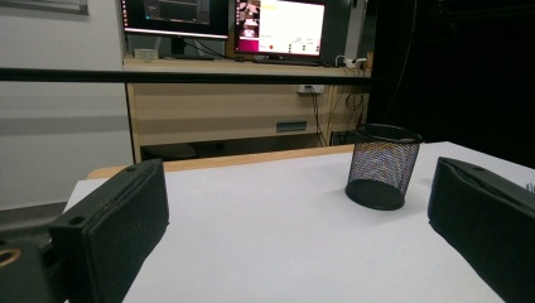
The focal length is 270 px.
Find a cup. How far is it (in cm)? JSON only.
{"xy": [386, 143], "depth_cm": 33.1}
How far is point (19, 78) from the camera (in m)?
0.854
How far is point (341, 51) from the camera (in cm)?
586.4
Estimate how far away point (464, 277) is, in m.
0.253
